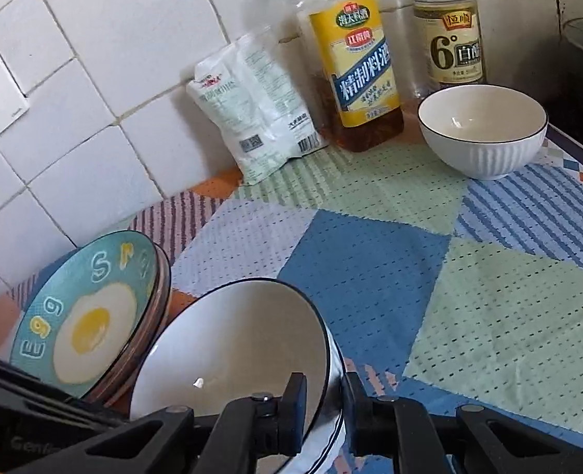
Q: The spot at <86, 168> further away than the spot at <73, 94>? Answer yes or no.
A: Yes
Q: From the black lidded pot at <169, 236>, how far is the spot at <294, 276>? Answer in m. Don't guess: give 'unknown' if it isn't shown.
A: unknown
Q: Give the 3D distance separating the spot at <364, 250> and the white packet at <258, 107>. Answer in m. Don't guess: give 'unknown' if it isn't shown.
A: 0.183 m
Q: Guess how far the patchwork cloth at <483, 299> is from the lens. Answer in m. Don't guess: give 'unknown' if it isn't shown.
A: 0.230 m
